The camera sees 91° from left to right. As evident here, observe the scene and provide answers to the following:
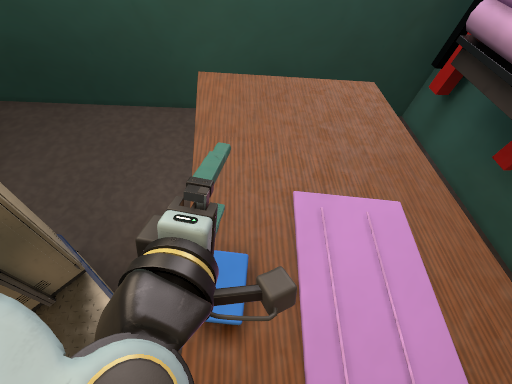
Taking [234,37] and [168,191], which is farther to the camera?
[234,37]

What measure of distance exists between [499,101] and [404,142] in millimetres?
677

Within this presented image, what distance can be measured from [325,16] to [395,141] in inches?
46.60

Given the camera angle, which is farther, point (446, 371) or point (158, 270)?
point (446, 371)

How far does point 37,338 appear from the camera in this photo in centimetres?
10.6

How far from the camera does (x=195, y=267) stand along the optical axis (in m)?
0.175

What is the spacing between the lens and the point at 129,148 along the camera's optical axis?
1.692 m

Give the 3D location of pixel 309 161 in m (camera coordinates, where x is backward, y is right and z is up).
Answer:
(-0.760, 0.160, 0.091)

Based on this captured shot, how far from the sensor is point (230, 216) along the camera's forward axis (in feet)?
2.014

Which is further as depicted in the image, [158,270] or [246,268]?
[246,268]

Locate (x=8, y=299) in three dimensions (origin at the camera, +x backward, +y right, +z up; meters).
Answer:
(-0.111, -0.108, -0.047)

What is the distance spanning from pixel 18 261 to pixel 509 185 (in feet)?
7.591

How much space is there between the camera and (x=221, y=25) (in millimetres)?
1578

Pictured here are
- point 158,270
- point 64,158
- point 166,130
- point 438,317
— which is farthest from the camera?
point 166,130

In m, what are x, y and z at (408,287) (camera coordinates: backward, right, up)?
(-0.547, 0.329, -0.206)

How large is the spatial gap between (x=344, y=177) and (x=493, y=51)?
42.97 inches

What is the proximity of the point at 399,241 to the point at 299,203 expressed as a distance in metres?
0.255

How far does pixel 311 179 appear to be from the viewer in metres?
0.718

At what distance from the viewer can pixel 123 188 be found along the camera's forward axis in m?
1.499

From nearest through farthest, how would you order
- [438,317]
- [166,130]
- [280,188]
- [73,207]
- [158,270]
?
[158,270] → [438,317] → [280,188] → [73,207] → [166,130]

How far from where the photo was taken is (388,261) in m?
0.579

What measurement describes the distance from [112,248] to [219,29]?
143.2cm

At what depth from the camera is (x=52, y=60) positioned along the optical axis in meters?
1.639
